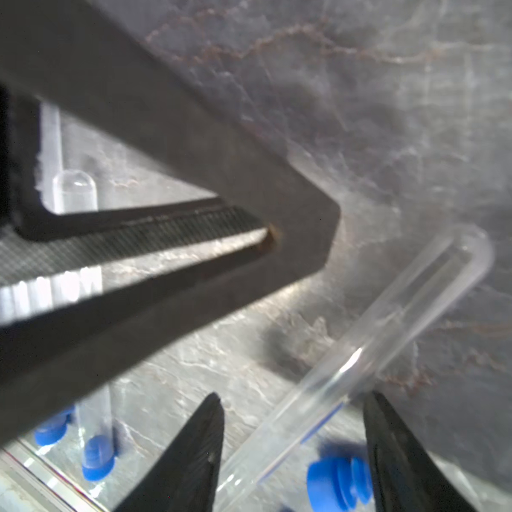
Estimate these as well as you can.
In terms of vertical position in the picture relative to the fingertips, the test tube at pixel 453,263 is further up.
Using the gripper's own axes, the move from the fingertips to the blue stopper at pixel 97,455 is 4.3 inches left, 3.1 inches down and 1.2 inches forward.
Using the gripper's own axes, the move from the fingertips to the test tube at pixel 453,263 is 1.7 inches right, 2.0 inches up and 0.2 inches forward.
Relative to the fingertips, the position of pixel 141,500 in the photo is lower.
